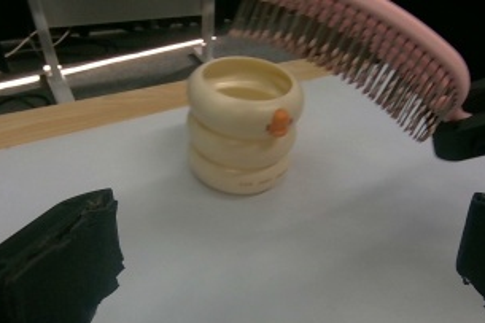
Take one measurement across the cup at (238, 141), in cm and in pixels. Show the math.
Physical span ~ 12.9 cm
Edges: (231, 194), (250, 58)
Apparent span = sqrt((250 - 231)**2 + (194 - 58)**2) = 137 px
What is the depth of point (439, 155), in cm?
19.1
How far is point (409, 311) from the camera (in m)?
0.267
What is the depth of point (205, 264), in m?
0.274
